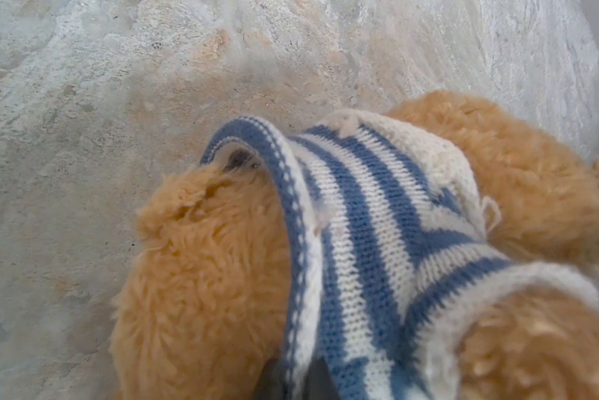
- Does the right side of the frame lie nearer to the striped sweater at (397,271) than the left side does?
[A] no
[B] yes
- B
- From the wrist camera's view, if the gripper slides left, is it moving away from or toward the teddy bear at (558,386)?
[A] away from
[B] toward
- A
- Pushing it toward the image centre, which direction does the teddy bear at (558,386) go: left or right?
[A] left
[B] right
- A
